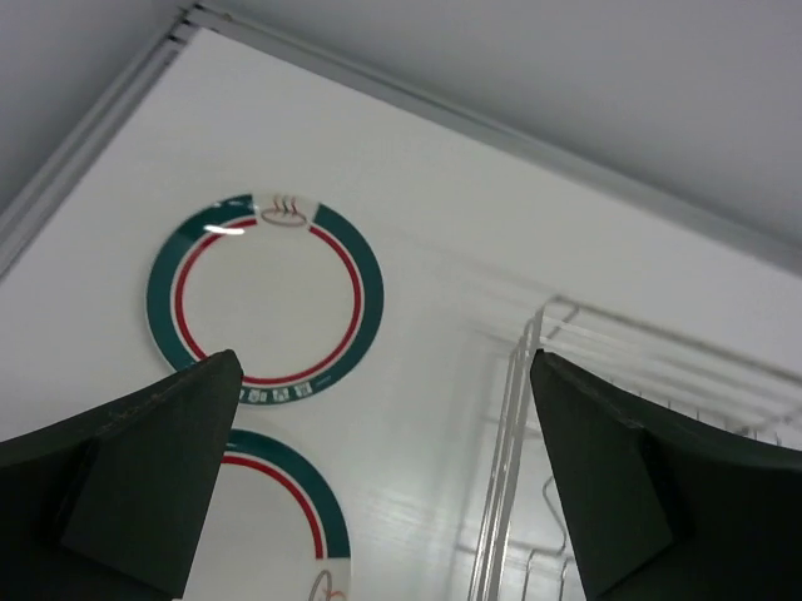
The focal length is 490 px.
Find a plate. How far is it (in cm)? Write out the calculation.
Position in the image: (271, 278)
Edges: (164, 244), (368, 346)
Span in the image = √((368 - 164)² + (346 - 244)²) = 228 px
Actual span ≈ 20.2 cm
Distance = focal length × actual span / span in the image = 490 × 20.2 / 228 = 43.4 cm
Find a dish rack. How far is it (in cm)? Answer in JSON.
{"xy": [747, 397], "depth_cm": 50.5}
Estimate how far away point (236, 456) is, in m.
0.38
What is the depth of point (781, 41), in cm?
44.7
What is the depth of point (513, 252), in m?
0.52
